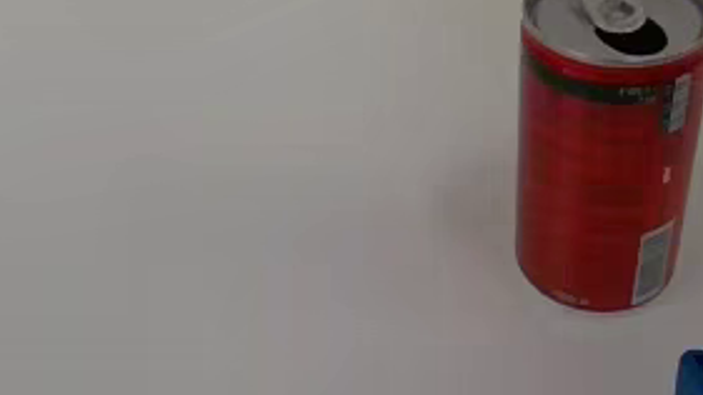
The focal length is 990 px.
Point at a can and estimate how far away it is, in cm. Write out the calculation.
Position in the image: (614, 136)
Edge pixels: (519, 131), (696, 138)
Size in pixels = √((696 − 519)² + (138 − 131)²) = 177 px
Real size ≈ 4.9 cm
Depth = focal length × real size ÷ size in pixels = 990 × 4.9 ÷ 177 = 27.4 cm
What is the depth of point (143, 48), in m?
0.462
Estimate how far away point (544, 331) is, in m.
0.304
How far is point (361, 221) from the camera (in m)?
0.353
